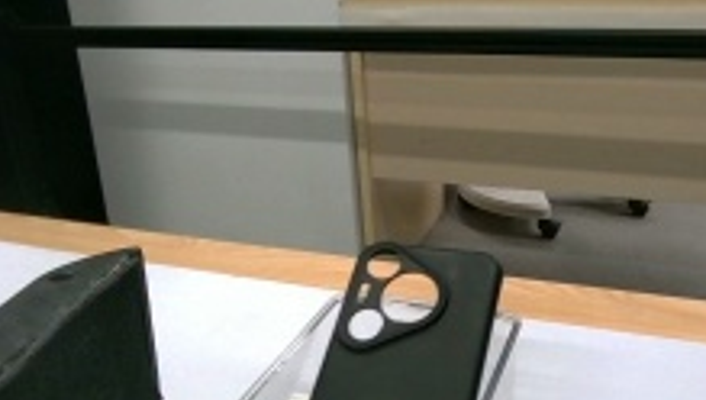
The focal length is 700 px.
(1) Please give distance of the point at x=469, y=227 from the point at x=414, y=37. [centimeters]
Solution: Around 106.6 cm.
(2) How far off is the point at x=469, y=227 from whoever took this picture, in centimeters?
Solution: It's 215.9 cm away.
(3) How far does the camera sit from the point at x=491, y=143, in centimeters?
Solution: I'd estimate 155.1 cm.
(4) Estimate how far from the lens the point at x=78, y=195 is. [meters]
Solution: About 1.740 m from the camera.
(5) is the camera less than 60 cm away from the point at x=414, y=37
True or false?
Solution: False.
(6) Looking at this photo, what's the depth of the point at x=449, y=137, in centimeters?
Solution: Approximately 158.7 cm.
